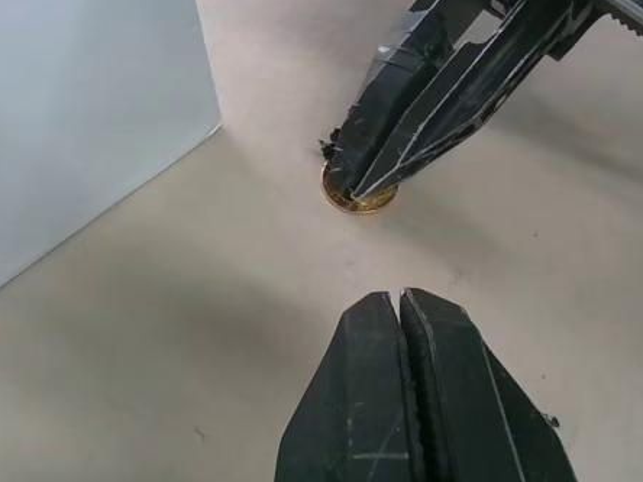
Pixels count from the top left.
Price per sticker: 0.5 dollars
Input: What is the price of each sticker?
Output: Each sticker costs 0.5 dollars.
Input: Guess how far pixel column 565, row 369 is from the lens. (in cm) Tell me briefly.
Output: 13.7 centimetres from the camera.
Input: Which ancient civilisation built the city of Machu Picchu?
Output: Machu Picchu was built by the Inca.
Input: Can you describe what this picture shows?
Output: Two dark gripper tools are seen over a pale surface, one touching a shiny gold disc, with a plain whitish panel in the upper left corner.
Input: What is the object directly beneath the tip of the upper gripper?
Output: It is a round, shiny gold disc that looks like a coin.
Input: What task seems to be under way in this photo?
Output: A robot gripper appears to be picking up or pressing on a small item lying on the flat surface.
